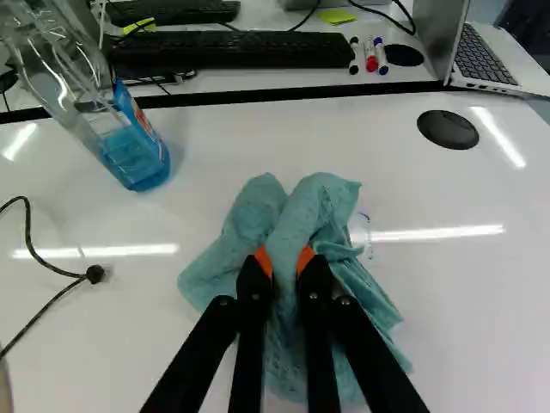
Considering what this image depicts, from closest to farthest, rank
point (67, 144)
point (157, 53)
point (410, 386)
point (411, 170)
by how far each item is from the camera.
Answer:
1. point (410, 386)
2. point (411, 170)
3. point (67, 144)
4. point (157, 53)

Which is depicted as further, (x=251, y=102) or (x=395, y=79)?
(x=395, y=79)

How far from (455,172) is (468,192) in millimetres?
32

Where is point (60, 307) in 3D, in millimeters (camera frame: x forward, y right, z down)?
(187, -210, 88)

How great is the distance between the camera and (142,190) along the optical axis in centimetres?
24.8

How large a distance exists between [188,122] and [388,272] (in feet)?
1.12

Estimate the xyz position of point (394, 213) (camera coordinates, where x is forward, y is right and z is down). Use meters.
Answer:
(0.238, 0.130, -0.001)

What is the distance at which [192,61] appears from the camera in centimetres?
36.4

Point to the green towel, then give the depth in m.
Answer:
(296, 216), 0.159 m

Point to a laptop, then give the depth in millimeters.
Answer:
(494, 60), 384 millimeters

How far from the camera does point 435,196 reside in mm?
250

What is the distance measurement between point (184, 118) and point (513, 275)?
1.511 feet

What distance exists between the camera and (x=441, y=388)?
15.9cm

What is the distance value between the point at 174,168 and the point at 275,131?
0.15 metres

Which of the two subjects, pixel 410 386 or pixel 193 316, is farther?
pixel 193 316

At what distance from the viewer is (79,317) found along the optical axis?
0.601 ft

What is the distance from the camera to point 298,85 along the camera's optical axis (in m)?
0.36

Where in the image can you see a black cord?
(95, 274)

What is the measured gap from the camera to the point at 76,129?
172 mm

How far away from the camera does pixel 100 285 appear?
0.20 meters

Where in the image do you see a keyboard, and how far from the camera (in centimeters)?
[233, 52], 36.1 centimeters
